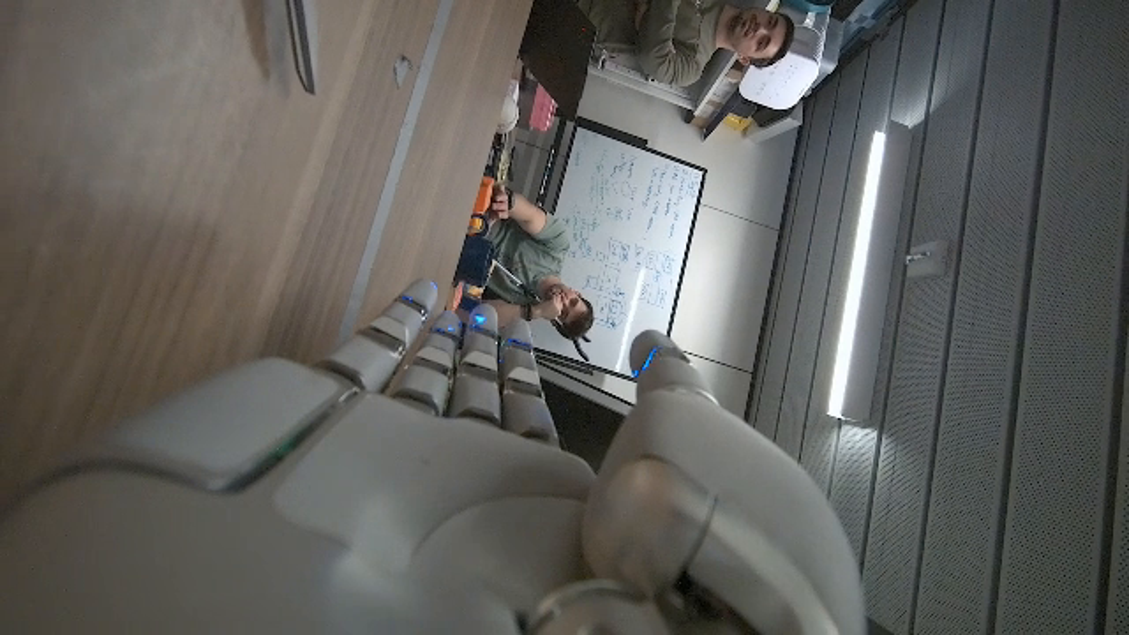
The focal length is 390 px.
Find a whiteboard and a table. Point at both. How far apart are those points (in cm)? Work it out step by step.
Whiteboard: pixel (628, 223), depth: about 224.6 cm
Table: pixel (177, 194), depth: about 11.6 cm
Gap in the image plane: about 73.7 cm
Depth gap = 224.6 - 11.6 = 213.0 cm
Straight-line distance = sqrt(gap in the image plane^2 + depth gap^2) = sqrt(73.7^2 + 213.0^2) = 225.4 cm
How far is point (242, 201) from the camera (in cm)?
14.1
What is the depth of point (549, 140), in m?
2.25
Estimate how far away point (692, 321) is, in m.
2.37
